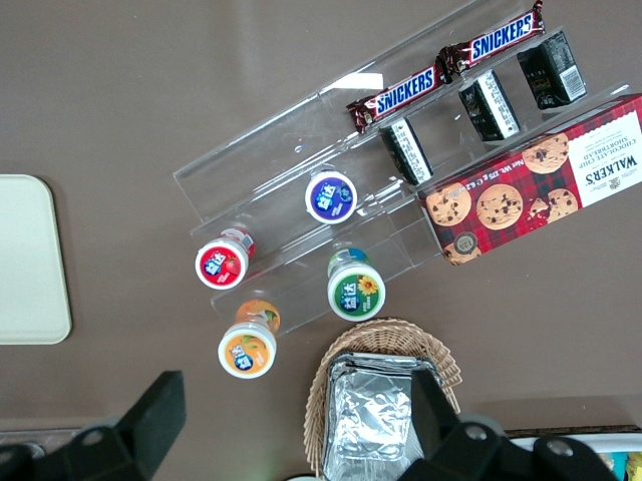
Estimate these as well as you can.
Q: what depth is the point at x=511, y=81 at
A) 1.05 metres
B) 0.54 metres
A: B) 0.54 metres
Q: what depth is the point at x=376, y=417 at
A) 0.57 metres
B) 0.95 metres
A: A) 0.57 metres
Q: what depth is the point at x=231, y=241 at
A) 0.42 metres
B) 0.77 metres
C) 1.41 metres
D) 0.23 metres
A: A) 0.42 metres
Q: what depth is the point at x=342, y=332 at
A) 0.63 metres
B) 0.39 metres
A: A) 0.63 metres
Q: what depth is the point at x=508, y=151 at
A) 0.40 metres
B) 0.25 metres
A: A) 0.40 metres
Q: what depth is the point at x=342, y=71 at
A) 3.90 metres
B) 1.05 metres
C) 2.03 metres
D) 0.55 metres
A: D) 0.55 metres
